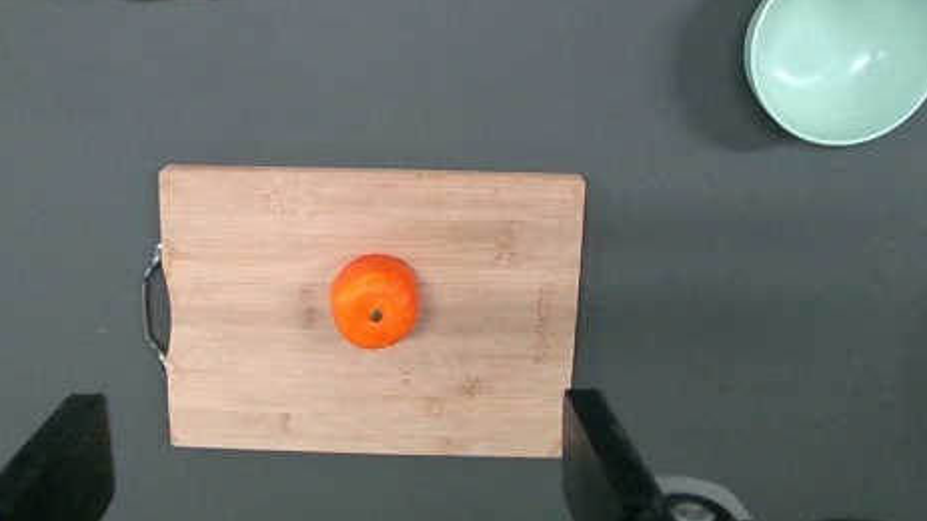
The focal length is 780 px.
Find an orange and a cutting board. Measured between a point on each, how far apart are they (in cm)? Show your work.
Orange: at (375, 289), depth ≈ 56.1 cm
Cutting board: at (265, 375), depth ≈ 63.3 cm
Gap across the image ≈ 12.4 cm
Depth gap = 63.3 − 56.1 = 7.2 cm
Total distance = √(gap across the image² + depth gap²) = √(12.4² + 7.2²) = 14.3 cm
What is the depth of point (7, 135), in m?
0.612
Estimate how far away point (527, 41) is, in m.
0.591
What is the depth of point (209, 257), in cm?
61.6
